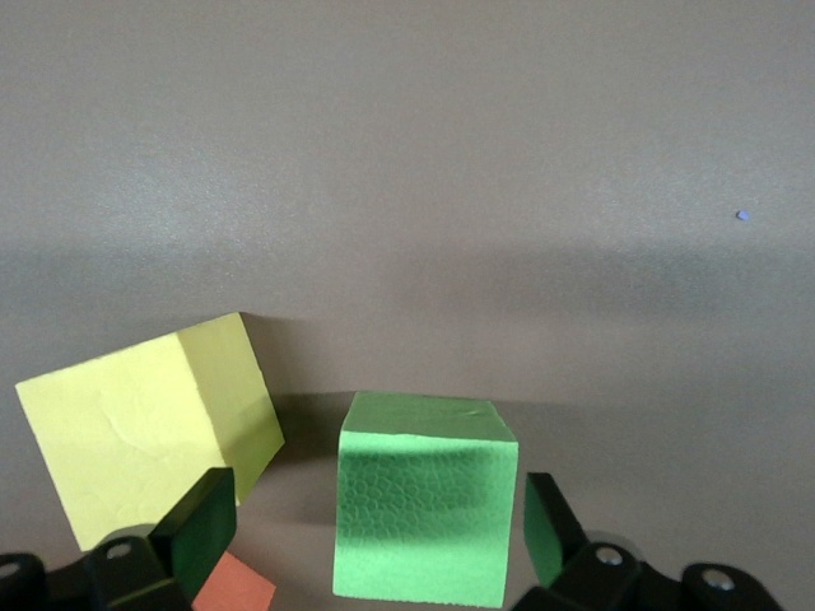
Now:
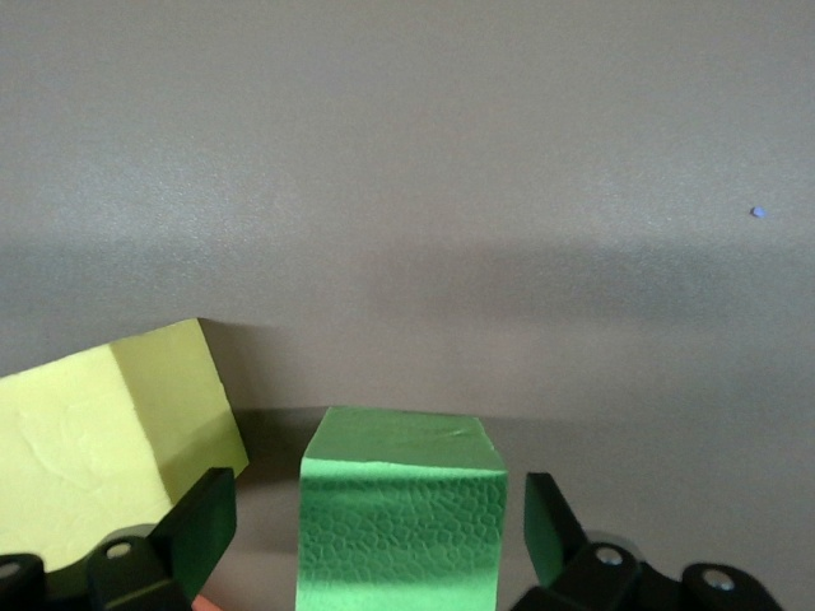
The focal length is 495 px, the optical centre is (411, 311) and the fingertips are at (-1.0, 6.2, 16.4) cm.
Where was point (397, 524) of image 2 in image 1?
[422, 488]
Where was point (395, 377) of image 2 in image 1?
[416, 365]
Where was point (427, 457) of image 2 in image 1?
[447, 431]
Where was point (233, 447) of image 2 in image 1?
[272, 427]
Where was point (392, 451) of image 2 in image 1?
[417, 426]
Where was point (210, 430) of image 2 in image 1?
[254, 411]
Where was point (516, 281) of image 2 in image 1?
[524, 279]
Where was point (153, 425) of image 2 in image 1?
[211, 403]
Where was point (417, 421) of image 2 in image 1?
[436, 404]
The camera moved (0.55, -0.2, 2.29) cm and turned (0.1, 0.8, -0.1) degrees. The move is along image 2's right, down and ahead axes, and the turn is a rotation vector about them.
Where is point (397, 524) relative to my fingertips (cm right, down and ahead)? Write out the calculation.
Same point in image 1: (422, 488)
Lens distortion: small
With the camera's turn undone = (422, 488) rotated by (-0.1, -0.8, 0.1) degrees = (415, 489)
Parallax in y = 489 - 524 = -35 px
Pixels from centre = 489 - 311 = 178 px
Depth = (focal length * move down - pixels from centre * move ahead) / parallax = (495 * (-0.2) - 178 * 2.29) / (-35) = (-99 - 407.62) / (-35) = -506.62 / (-35) = 14.5 cm
Right of the camera = (x - centre x) * depth / focal length = (397 - 411) * 14.5 / 495 = -0.4 cm
Down from the camera = (y - centre y) * depth / focal length = (524 - 311) * 14.5 / 495 = 6.2 cm
From the fingertips = (right, down, depth) - fingertips = (-0.4, 6.2, 14.5) - (-1.0, 6.2, 16.4) = (0.6, 0.0, -1.9) cm
Between the fingers? yes
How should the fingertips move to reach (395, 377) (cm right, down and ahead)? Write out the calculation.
Same point in image 1: (416, 365)
Lens distortion: small
With the camera's turn undone = (416, 365) rotated by (-0.1, -0.8, 0.1) degrees = (409, 366)
Parallax in x = 409 - 395 = 14 px
Pixels from centre = 409 - 411 = -2 px
Depth = (focal length * move right - pixels from centre * move ahead) / parallax = (495 * 0.55 - (-2) * 2.29) / 14 = (272.25 - (-4.58)) / 14 = 276.83 / 14 = 19.8 cm
Right of the camera = (x - centre x) * depth / focal length = (395 - 411) * 19.8 / 495 = -0.6 cm
Down from the camera = (y - centre y) * depth / focal length = (377 - 311) * 19.8 / 495 = 2.6 cm
From the fingertips = (right, down, depth) - fingertips = (-0.6, 2.6, 19.8) - (-1.0, 6.2, 16.4) = (0.4, -3.6, 3.4) cm
Between the fingers? no
